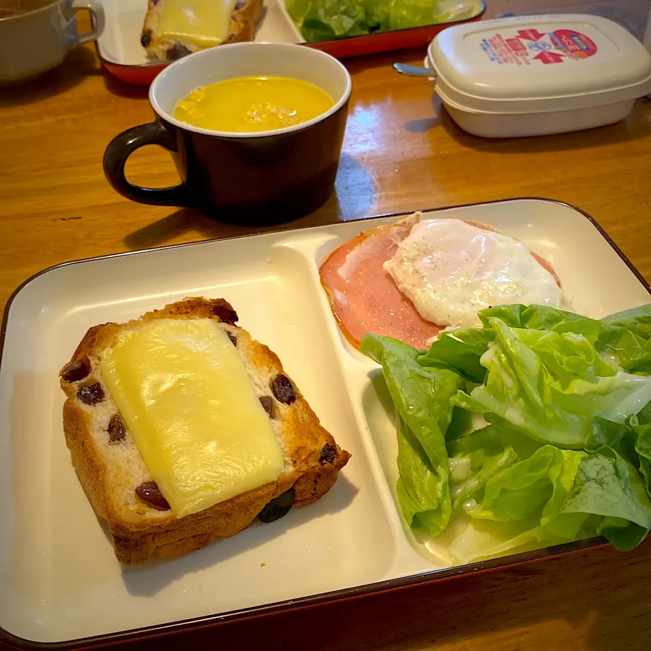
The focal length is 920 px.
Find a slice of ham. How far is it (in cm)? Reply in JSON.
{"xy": [376, 288], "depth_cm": 42.5}
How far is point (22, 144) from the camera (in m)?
0.531
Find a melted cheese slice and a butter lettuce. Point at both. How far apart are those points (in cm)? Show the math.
Melted cheese slice: at (192, 412), depth ≈ 34.0 cm
Butter lettuce: at (418, 430), depth ≈ 34.3 cm
Difference across the image ≈ 8.4 cm
Depth difference = 34.3 - 34.0 = 0.3 cm
Total distance = √(difference across the image² + depth difference²) = √(8.4² + 0.3²) = 8.4 cm
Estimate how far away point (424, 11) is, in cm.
58.7
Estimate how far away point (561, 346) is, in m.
0.346
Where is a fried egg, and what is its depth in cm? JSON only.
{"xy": [467, 272], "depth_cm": 41.3}
